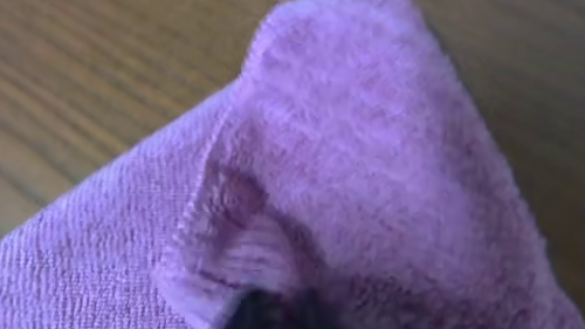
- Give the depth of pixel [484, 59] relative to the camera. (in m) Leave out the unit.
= 0.133
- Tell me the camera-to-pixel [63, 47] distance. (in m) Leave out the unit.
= 0.131
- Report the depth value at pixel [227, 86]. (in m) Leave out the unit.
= 0.128
